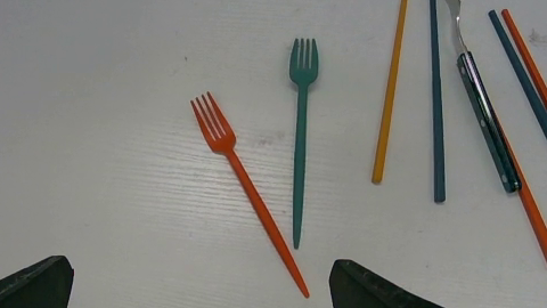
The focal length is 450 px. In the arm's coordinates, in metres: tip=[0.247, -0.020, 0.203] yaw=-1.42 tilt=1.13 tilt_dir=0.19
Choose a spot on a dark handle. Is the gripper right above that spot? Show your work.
Dark handle: pixel (478, 84)
Where the gripper would land: (228, 302)
Gap right in the image ≈ 0.195 m
Gap up in the image ≈ 0.165 m
Image right, in the arm's axes = (cos(yaw), sin(yaw)) = (cos(-1.42), sin(-1.42)) = (0.150, -0.989)
Image up, in the arm's axes = (-sin(yaw), cos(yaw)) = (0.989, 0.150)
Move = gap right · image right + gap up · image up = 0.195 · (0.150, -0.989) + 0.165 · (0.989, 0.150) = (0.192, -0.168) m
Goal = tip + move = (0.247, -0.020) + (0.192, -0.168) = (0.439, -0.188) m
Distance to move = √(0.192² + (-0.168)²) = 0.255 m
Lined up (within 0.02 m)? 0.255 ≥ 0.02, so no
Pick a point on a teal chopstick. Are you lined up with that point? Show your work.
Teal chopstick: pixel (437, 96)
Where the gripper would land: (228, 302)
Gap right in the image ≈ 0.166 m
Gap up in the image ≈ 0.160 m
Image right, in the arm's axes = (cos(yaw), sin(yaw)) = (cos(-1.42), sin(-1.42)) = (0.150, -0.989)
Image up, in the arm's axes = (-sin(yaw), cos(yaw)) = (0.989, 0.150)
Move = gap right · image right + gap up · image up = 0.166 · (0.150, -0.989) + 0.160 · (0.989, 0.150) = (0.183, -0.140) m
Goal = tip + move = (0.247, -0.020) + (0.183, -0.140) = (0.430, -0.160) m
Distance to move = √(0.183² + (-0.140)²) = 0.230 m
Lined up (within 0.02 m)? 0.230 ≥ 0.02, so no
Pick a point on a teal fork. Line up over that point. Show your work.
Teal fork: pixel (300, 130)
Where the gripper would land: (228, 302)
Gap right in the image ≈ 0.057 m
Gap up in the image ≈ 0.134 m
Image right, in the arm's axes = (cos(yaw), sin(yaw)) = (cos(-1.42), sin(-1.42)) = (0.150, -0.989)
Image up, in the arm's axes = (-sin(yaw), cos(yaw)) = (0.989, 0.150)
Move = gap right · image right + gap up · image up = 0.057 · (0.150, -0.989) + 0.134 · (0.989, 0.150) = (0.141, -0.036) m
Goal = tip + move = (0.247, -0.020) + (0.141, -0.036) = (0.388, -0.056) m
Distance to move = √(0.141² + (-0.036)²) = 0.146 m
Lined up already (within 0.02 m)? 0.146 ≥ 0.02, so no
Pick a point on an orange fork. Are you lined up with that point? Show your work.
Orange fork: pixel (250, 193)
Where the gripper would land: (228, 302)
Gap right in the image ≈ 0.017 m
Gap up in the image ≈ 0.082 m
Image right, in the arm's axes = (cos(yaw), sin(yaw)) = (cos(-1.42), sin(-1.42)) = (0.150, -0.989)
Image up, in the arm's axes = (-sin(yaw), cos(yaw)) = (0.989, 0.150)
Move = gap right · image right + gap up · image up = 0.017 · (0.150, -0.989) + 0.082 · (0.989, 0.150) = (0.084, -0.005) m
Goal = tip + move = (0.247, -0.020) + (0.084, -0.005) = (0.331, -0.025) m
Distance to move = √(0.084² + (-0.005)²) = 0.084 m
Lined up (within 0.02 m)? 0.084 ≥ 0.02, so no
